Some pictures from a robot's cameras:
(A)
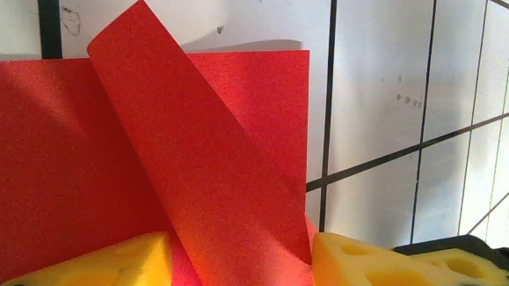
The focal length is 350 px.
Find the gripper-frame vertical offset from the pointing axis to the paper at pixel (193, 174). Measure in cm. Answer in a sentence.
The vertical component of the paper at pixel (193, 174)'s offset from the gripper axis, in the wrist image, is 2.7 cm up.
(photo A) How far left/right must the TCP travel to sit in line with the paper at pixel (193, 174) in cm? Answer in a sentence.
Compared with the fingertips, the paper at pixel (193, 174) sits off to the side by 1.1 cm to the left.
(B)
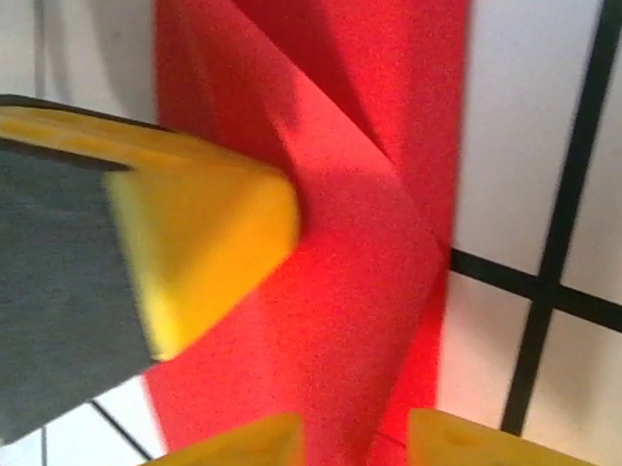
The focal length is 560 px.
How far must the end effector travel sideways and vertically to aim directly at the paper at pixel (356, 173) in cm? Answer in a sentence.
Lining up the fingers on the paper at pixel (356, 173) means moving them 0.1 cm to the right and 3.5 cm up.
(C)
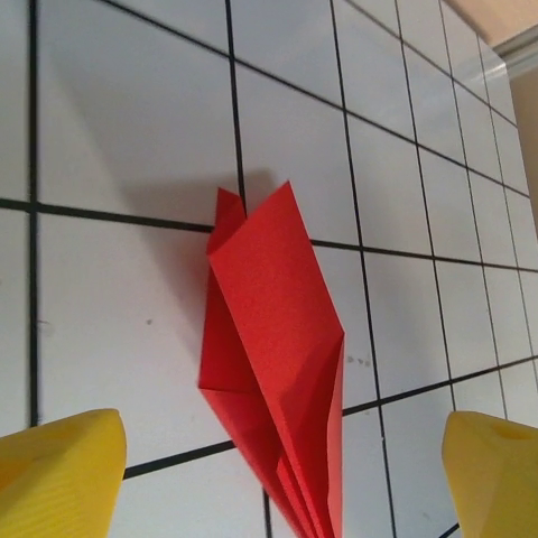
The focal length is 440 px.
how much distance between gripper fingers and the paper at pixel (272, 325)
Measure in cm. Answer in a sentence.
The distance separating the paper at pixel (272, 325) from the fingertips is 10.4 cm.
